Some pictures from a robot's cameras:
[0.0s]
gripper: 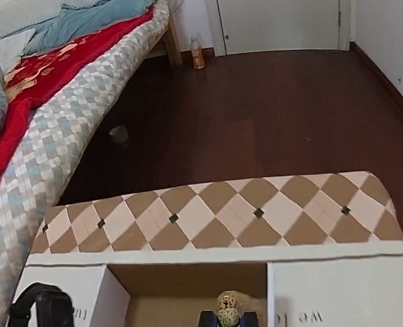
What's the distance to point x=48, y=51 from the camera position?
Roughly 1.60 m.
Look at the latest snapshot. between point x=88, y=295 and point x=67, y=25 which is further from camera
Point x=67, y=25.
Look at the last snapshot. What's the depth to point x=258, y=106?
Roughly 1.50 m.
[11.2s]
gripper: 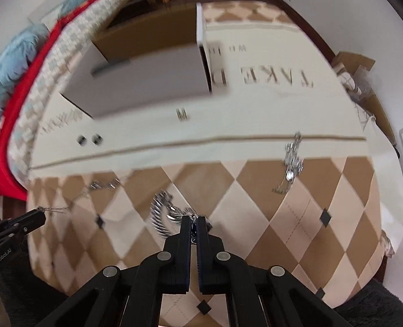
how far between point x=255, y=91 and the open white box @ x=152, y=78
Roughly 0.12 m.
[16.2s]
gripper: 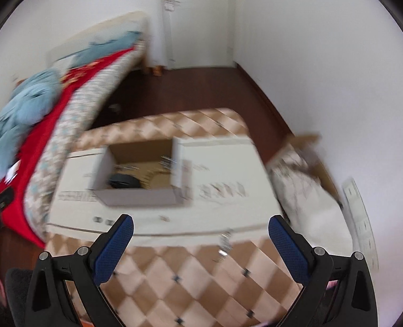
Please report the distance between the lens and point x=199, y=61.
Roughly 1.89 m.
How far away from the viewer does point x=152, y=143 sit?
Roughly 0.34 m.
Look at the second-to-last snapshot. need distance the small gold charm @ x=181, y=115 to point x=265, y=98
Roughly 0.10 m.
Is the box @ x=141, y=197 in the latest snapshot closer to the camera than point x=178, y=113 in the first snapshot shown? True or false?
True.
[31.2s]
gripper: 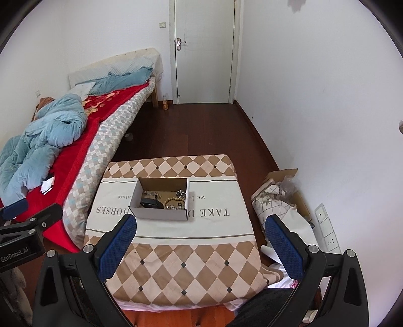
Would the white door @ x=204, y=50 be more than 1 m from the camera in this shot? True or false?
True.
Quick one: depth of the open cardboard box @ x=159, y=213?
Roughly 0.44 m.
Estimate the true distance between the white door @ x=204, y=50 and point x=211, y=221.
Roughly 2.14 m.
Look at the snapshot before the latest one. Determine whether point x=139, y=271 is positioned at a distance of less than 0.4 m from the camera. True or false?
True.
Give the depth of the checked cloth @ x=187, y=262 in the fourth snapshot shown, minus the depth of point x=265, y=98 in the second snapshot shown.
0.20 m.
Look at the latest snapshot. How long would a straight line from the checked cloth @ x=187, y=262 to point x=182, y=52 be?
Roughly 2.26 m.
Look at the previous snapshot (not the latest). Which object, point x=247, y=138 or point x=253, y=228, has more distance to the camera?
Point x=247, y=138.
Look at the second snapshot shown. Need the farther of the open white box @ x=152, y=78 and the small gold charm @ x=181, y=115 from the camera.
The small gold charm.
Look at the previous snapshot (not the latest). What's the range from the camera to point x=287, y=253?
Roughly 0.07 m.
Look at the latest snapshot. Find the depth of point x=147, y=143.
Roughly 1.51 m.
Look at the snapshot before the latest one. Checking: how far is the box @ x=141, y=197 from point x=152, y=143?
Roughly 0.12 m.
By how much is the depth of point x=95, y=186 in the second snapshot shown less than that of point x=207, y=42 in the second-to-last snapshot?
1.49 m.
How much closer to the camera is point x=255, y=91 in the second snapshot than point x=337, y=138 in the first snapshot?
1.04 m.
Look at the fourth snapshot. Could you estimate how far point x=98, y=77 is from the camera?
Roughly 1.61 m.
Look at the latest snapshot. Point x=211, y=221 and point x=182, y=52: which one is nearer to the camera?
Point x=211, y=221.
